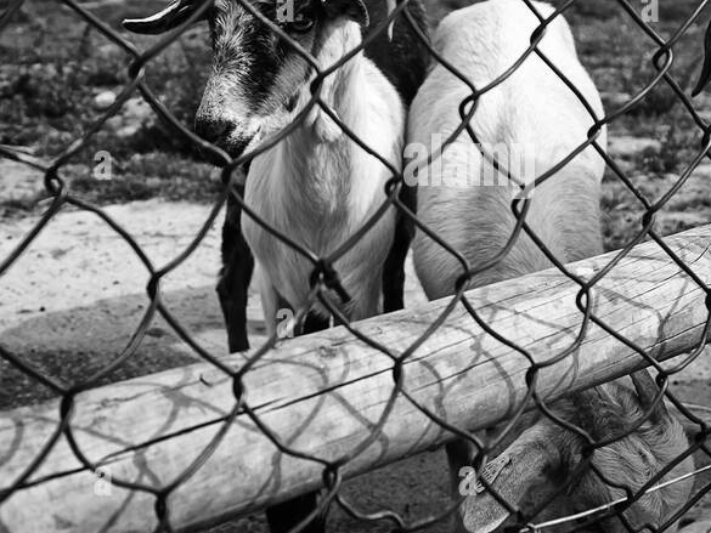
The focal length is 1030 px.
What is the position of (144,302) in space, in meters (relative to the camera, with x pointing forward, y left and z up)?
(5.47, 1.08, -0.18)

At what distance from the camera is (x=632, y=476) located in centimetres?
218

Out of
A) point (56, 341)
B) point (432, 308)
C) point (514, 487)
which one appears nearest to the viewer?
point (432, 308)

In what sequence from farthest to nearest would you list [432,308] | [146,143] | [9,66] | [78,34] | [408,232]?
[78,34]
[9,66]
[146,143]
[408,232]
[432,308]

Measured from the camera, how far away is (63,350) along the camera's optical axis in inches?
194

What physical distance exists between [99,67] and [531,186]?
33.0 ft

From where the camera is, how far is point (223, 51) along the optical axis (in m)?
3.08

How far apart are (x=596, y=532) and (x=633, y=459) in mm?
183

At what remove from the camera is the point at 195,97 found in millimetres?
7838

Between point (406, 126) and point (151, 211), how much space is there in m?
3.26

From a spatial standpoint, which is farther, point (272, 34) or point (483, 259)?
point (483, 259)

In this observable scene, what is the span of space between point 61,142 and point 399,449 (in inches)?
298

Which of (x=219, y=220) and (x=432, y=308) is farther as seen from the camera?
(x=219, y=220)

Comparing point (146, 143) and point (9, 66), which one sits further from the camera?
point (9, 66)

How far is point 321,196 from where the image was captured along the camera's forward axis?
3413 millimetres

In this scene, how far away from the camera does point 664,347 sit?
1576mm

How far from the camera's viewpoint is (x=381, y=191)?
11.5ft

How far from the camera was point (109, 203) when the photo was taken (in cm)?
706

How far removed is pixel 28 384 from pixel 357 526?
1722mm

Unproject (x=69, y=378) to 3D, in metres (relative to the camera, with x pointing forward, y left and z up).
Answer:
(4.68, 1.23, -0.48)

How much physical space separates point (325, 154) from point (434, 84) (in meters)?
0.80

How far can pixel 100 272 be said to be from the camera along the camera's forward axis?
577 cm

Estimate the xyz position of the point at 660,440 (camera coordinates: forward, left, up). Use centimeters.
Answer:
(228, -69, -39)
